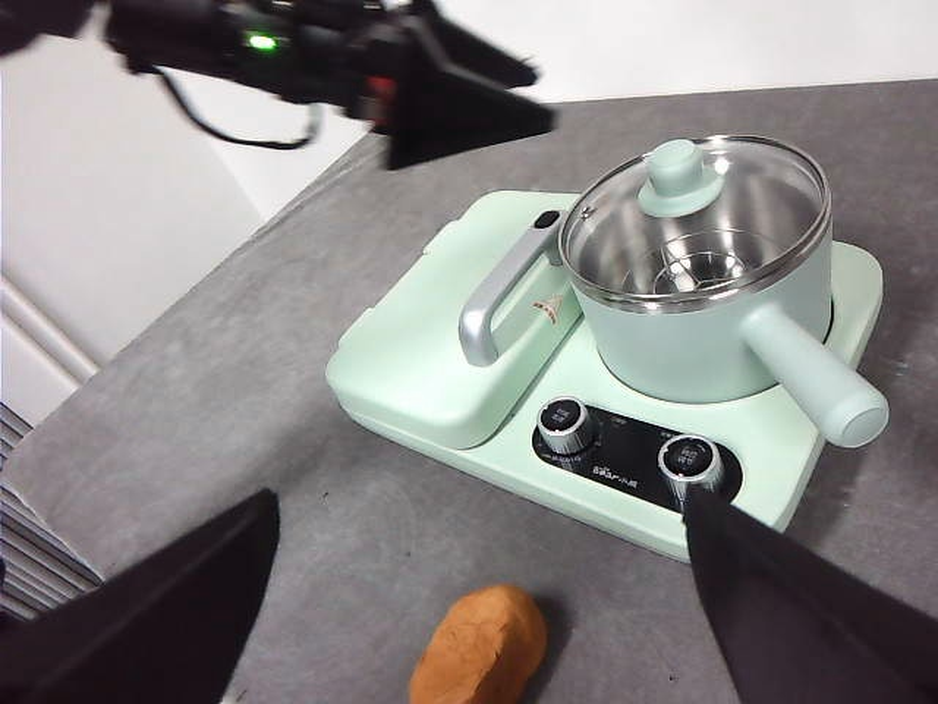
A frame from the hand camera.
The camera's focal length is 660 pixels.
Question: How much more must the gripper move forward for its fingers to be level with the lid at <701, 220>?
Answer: ~283 millimeters

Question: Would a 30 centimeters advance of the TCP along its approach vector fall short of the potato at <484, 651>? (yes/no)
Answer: no

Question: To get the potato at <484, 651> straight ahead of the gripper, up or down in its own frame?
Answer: down

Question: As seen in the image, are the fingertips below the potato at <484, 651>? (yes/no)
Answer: no

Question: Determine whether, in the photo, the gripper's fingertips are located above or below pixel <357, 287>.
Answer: below

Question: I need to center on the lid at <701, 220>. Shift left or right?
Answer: right

